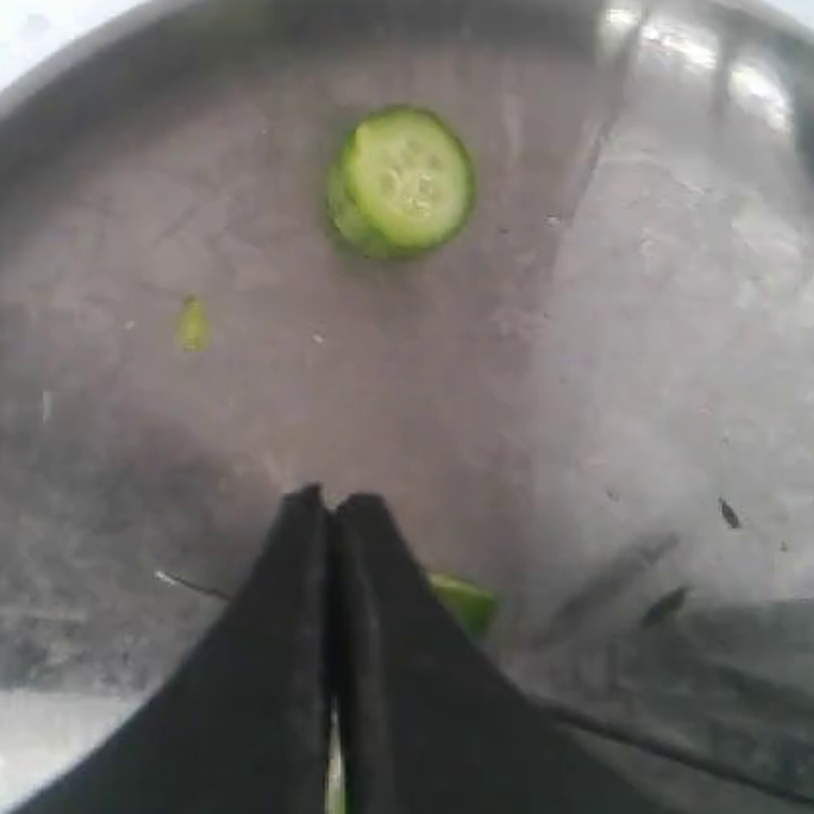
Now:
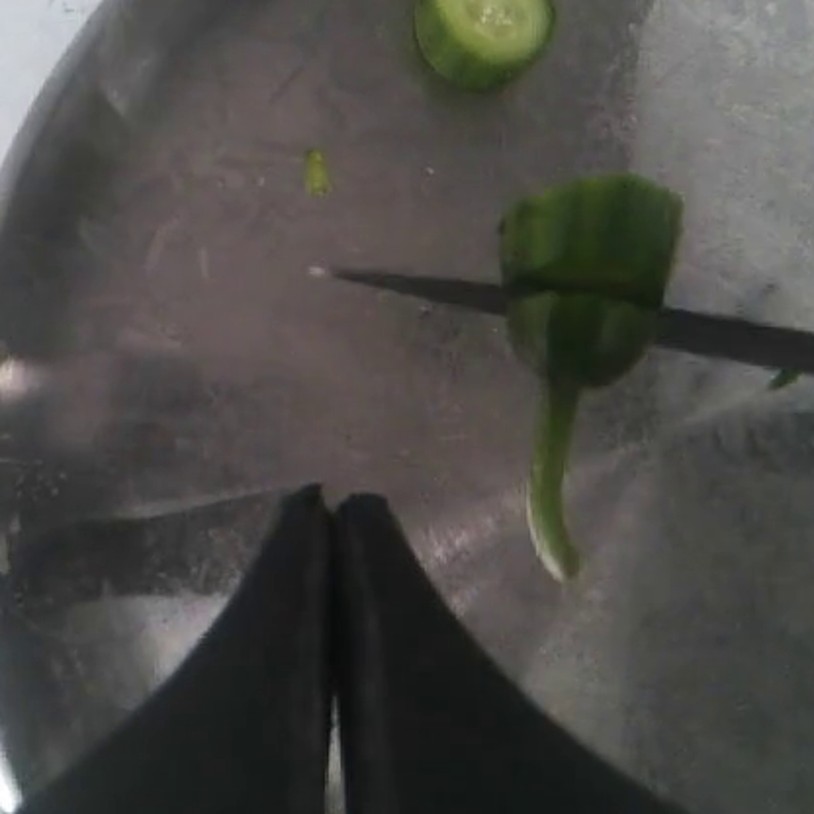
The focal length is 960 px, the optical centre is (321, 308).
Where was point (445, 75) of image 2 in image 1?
[351, 241]
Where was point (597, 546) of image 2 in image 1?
hidden
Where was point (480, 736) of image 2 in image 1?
on the gripper
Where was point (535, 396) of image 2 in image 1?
hidden
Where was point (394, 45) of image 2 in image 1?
[301, 200]
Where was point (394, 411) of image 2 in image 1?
hidden
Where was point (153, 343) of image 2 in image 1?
out of view
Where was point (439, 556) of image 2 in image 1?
hidden
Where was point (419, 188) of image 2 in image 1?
[303, 357]
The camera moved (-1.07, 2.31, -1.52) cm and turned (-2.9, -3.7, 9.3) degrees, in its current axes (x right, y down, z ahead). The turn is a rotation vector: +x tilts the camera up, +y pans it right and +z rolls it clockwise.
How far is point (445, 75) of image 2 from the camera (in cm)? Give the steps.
Match in image 1: (351, 241)
Lens distortion: small
With the camera's turn undone = (351, 241) rotated by (2.9, 3.7, -9.3) degrees = (398, 183)
Disparity in y = 183 - 75 = 108 px
Pixels from centre = 183 - 308 = -125 px
Depth = (focal length × move down - pixels from centre × move ahead) / disparity = (960 × 2.31 - (-125) × (-1.52)) / 108 = (2217.6 - 190) / 108 = 2027.6 / 108 = 18.8 cm
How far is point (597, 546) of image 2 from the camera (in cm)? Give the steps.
Match in image 1: hidden, so can't triangulate
Depth ≈ 18.9 cm
